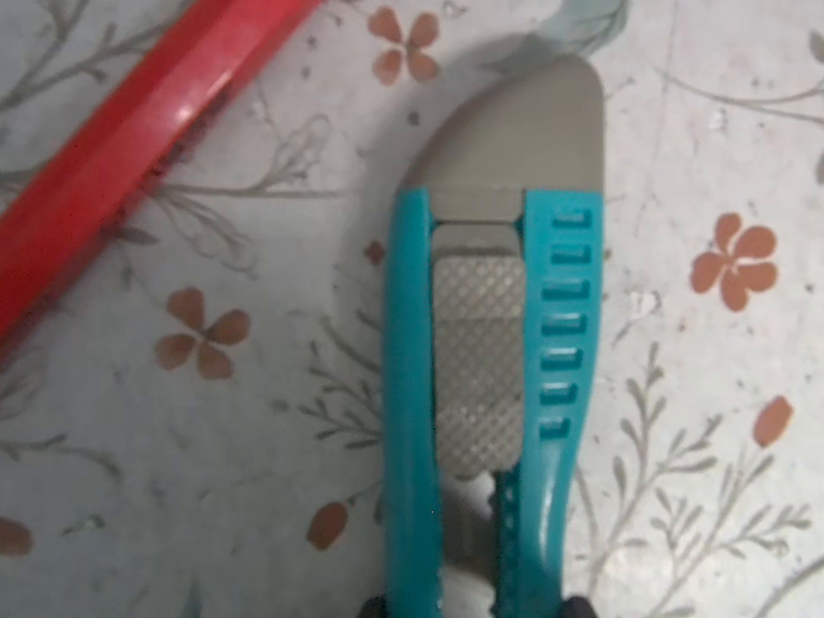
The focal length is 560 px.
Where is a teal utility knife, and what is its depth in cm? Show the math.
Pixel: (497, 236)
Opposite edges: (385, 427), (581, 437)
Apparent size = √((581 - 385)² + (437 - 427)²) = 196 px
Real size ≈ 3.0 cm
Depth = focal length · real size / apparent size = 560 · 3.0 / 196 = 8.6 cm
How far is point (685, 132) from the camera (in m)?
0.10
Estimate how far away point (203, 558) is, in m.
0.09
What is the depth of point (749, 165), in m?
0.10
